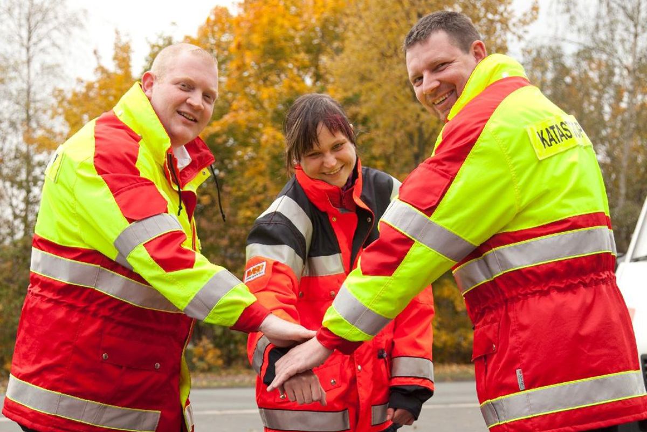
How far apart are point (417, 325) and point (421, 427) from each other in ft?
15.7

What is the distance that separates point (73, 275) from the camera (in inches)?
129

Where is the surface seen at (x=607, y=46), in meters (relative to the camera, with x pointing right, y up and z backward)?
(7.80, 4.64, -23.52)

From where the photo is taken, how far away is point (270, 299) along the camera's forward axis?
3.58 meters

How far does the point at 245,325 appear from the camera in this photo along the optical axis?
134 inches

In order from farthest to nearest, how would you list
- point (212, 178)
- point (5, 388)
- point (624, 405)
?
point (212, 178) > point (5, 388) > point (624, 405)

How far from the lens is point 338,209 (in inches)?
150

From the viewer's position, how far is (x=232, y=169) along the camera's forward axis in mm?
18109

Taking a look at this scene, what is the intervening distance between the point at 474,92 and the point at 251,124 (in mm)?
14239

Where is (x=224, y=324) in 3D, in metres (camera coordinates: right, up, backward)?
(-0.39, -0.42, -3.36)

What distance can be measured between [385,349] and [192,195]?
1084mm

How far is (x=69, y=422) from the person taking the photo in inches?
128

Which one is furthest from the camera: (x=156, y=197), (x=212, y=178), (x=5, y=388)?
(x=212, y=178)

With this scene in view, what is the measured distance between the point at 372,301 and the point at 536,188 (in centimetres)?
70

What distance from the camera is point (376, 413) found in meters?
3.66

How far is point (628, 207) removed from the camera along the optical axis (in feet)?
71.7

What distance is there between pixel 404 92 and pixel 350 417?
1369cm

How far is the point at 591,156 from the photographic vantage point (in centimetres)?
306

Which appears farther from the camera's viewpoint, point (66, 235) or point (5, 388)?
point (5, 388)

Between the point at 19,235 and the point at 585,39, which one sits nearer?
the point at 19,235

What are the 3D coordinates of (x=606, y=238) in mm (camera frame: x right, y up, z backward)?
(958, -76, -2904)

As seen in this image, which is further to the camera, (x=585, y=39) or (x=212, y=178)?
(x=585, y=39)

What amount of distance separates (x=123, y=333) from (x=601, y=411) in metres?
1.77
